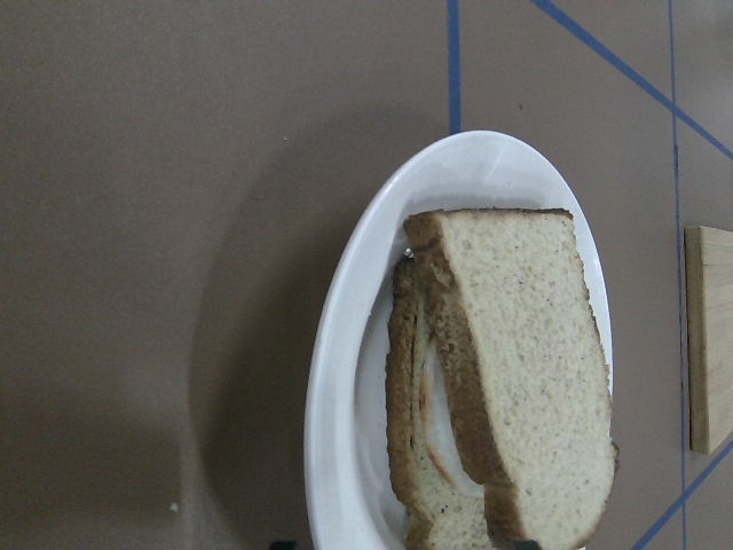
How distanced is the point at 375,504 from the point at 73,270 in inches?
5.38

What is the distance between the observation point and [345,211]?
0.690ft

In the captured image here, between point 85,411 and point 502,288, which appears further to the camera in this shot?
point 502,288

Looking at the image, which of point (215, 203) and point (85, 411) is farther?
point (215, 203)

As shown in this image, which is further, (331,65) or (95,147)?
(331,65)

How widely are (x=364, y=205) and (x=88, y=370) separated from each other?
0.119 meters

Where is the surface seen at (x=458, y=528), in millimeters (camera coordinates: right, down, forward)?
(37, 100, 213)

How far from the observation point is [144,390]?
153 mm

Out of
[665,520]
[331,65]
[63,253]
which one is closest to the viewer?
[63,253]

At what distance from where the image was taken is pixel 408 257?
212 millimetres

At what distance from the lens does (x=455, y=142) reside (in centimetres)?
20.1

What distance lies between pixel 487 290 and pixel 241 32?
0.125m

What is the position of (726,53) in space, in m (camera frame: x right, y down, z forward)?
(0.502, -0.314, 0.738)

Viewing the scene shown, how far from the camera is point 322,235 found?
0.202m

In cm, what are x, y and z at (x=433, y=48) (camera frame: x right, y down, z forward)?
(3.2, -10.9, 25.4)

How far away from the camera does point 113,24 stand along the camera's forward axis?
14.9 centimetres

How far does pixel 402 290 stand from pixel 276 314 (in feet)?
0.169

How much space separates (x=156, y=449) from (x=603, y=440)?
19.2 cm

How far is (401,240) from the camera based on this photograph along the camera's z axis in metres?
0.201

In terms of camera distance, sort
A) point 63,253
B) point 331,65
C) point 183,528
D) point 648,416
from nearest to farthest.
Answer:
point 63,253, point 183,528, point 331,65, point 648,416

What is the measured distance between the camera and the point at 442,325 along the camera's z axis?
0.193m

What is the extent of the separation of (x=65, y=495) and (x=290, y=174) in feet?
0.391

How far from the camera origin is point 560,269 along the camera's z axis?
0.797ft
